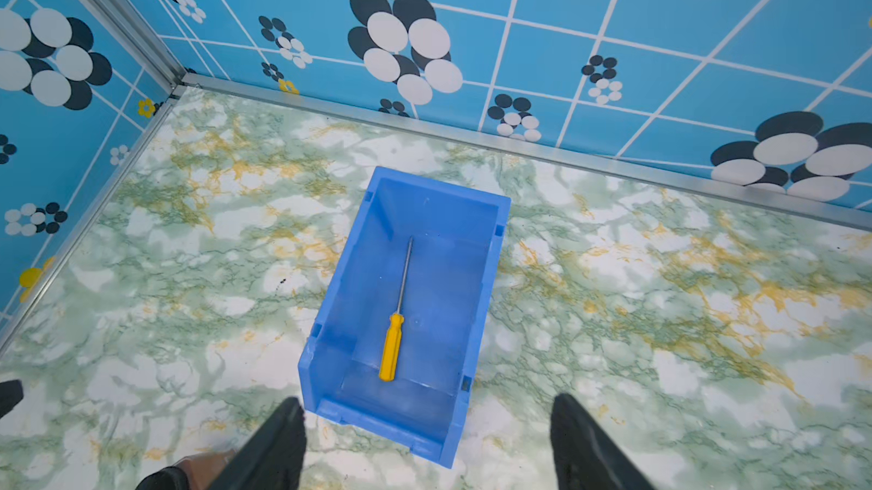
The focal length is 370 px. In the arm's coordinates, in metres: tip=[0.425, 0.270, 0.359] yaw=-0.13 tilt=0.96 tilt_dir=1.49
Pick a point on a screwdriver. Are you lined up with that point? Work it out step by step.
Screwdriver: pixel (397, 320)
Going straight down, the gripper lands at: (431, 417)
Error right in the picture ≈ -0.036 m
Error up in the picture ≈ 0.092 m
Picture right, in the arm's axes = (cos(yaw), sin(yaw)) = (cos(-0.13), sin(-0.13)) = (0.992, -0.130)
Picture up, in the arm's axes = (-sin(yaw), cos(yaw)) = (0.130, 0.992)
Move = error right · picture right + error up · picture up = -0.036 · (0.992, -0.130) + 0.092 · (0.130, 0.992) = (-0.024, 0.096) m
Target = tip + move = (0.425, 0.270) + (-0.024, 0.096) = (0.401, 0.366) m
Distance to move = √((-0.024)² + 0.096²) = 0.099 m
Lined up (within 0.02 m)? 0.099 ≥ 0.02, so no
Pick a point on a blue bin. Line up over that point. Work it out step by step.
Blue bin: pixel (354, 273)
Going straight down, the gripper lands at: (431, 417)
Error right in the picture ≈ -0.075 m
Error up in the picture ≈ 0.125 m
Picture right, in the arm's axes = (cos(yaw), sin(yaw)) = (cos(-0.13), sin(-0.13)) = (0.992, -0.130)
Picture up, in the arm's axes = (-sin(yaw), cos(yaw)) = (0.130, 0.992)
Move = error right · picture right + error up · picture up = -0.075 · (0.992, -0.130) + 0.125 · (0.130, 0.992) = (-0.058, 0.134) m
Target = tip + move = (0.425, 0.270) + (-0.058, 0.134) = (0.367, 0.404) m
Distance to move = √((-0.058)² + 0.134²) = 0.146 m
Lined up before moving (within 0.02 m)? 0.146 ≥ 0.02, so no
